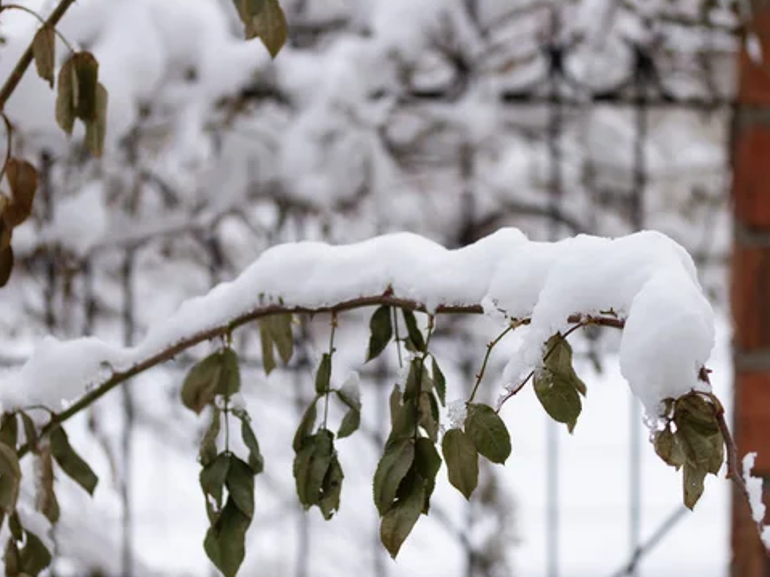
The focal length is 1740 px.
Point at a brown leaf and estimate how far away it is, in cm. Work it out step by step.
Position in the image: (86, 85)
Opposite edges: (86, 52), (87, 122)
Size in the image = √((87 - 86)² + (122 - 52)²) = 70 px
Actual size ≈ 3.8 cm
Depth = focal length · actual size / size in the image = 1740 · 3.8 / 70 = 94.5 cm
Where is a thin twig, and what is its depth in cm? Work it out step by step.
Position in the image: (259, 315)
Opposite edges: (18, 450), (621, 320)
Size in the image = √((621 - 18)² + (450 - 320)²) = 617 px
Actual size ≈ 32.3 cm
Depth = focal length · actual size / size in the image = 1740 · 32.3 / 617 = 91.1 cm
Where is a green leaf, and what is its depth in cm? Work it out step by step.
Position in the image: (402, 516)
Opposite edges: (386, 548), (420, 479)
Size in the image = √((420 - 386)² + (548 - 479)²) = 77 px
Actual size ≈ 3.6 cm
Depth = focal length · actual size / size in the image = 1740 · 3.6 / 77 = 81.4 cm
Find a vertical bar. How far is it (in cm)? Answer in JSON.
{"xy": [127, 446], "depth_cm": 191.6}
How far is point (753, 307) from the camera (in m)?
1.506
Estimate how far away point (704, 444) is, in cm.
75.5
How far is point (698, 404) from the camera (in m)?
0.751
